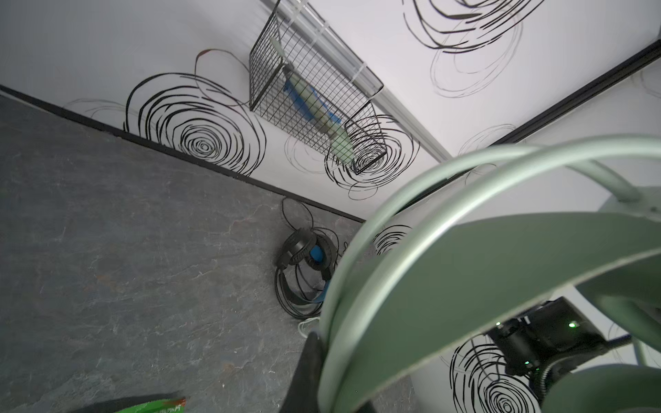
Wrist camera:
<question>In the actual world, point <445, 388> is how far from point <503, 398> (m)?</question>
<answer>0.162 m</answer>
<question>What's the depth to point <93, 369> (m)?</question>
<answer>0.330 m</answer>
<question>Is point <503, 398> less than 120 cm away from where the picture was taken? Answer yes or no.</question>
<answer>yes</answer>
